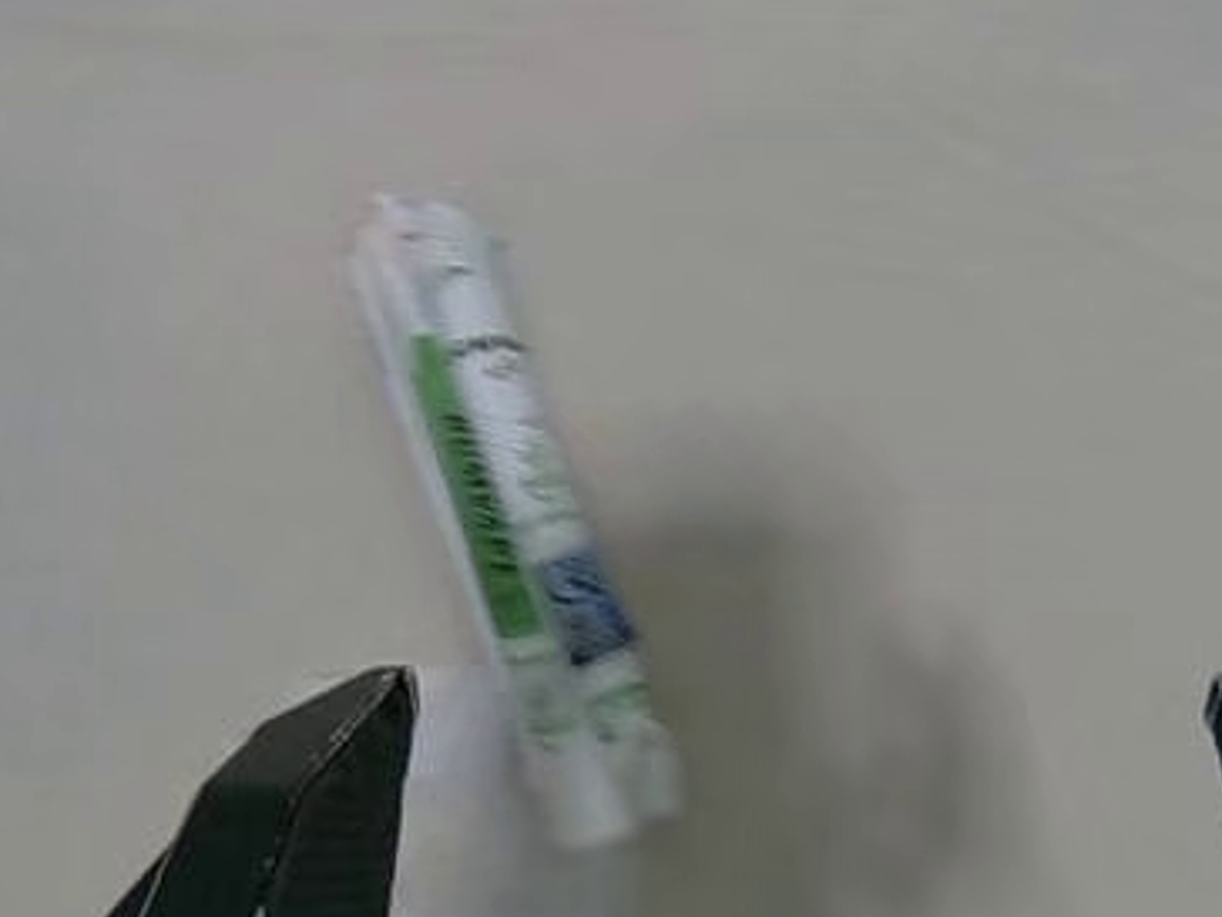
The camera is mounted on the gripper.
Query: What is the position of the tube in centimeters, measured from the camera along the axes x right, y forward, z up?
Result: (-3.8, 26.9, 0.6)
